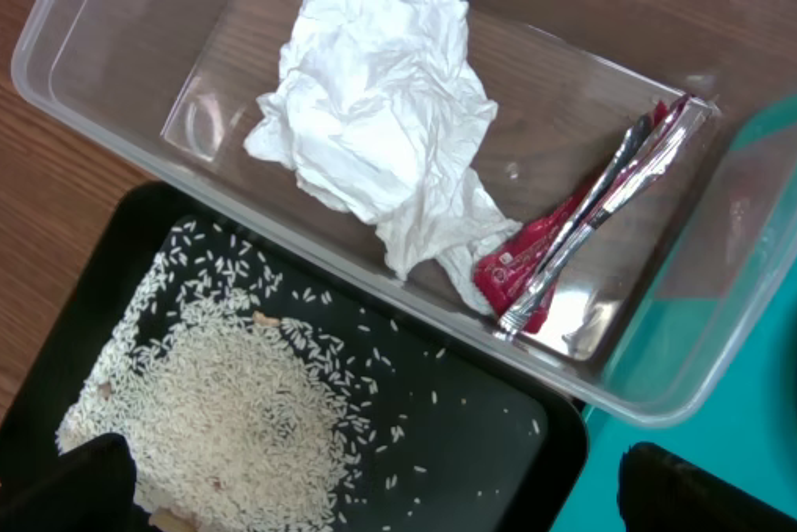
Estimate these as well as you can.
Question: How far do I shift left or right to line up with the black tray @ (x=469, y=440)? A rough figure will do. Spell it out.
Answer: Two inches to the right.

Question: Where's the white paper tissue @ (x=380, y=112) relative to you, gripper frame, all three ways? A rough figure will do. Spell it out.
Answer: Zero inches to the right; one inch up; eight inches forward.

